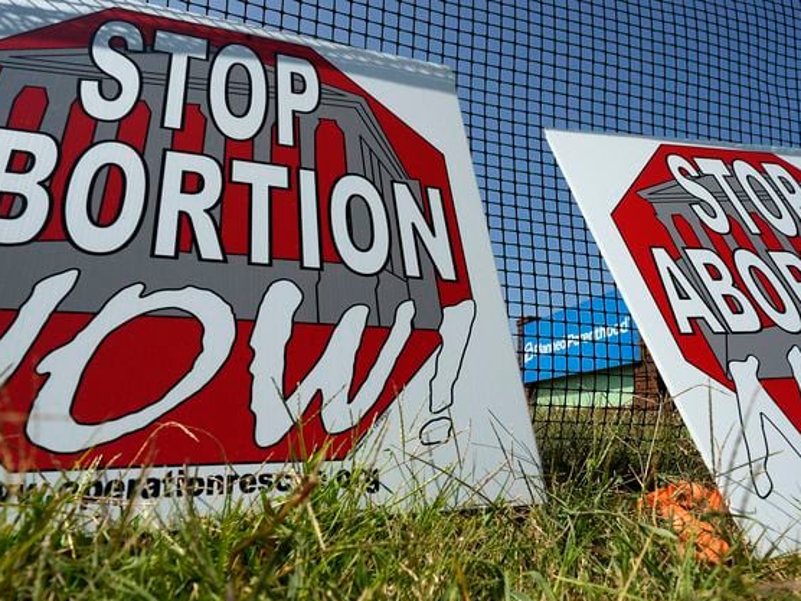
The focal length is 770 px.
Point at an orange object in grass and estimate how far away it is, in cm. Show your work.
Location: (687, 516)
Opposite edges: (663, 487), (726, 554)
Size in pixels = sqrt((726 - 663)^2 + (554 - 487)^2) = 92 px
True size: about 14.0 cm
Distance = focal length * true size / size in pixels = 770 * 14.0 / 92 = 117.2 cm
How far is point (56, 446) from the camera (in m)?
1.174
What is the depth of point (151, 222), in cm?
138.0
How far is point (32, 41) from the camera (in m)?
1.473
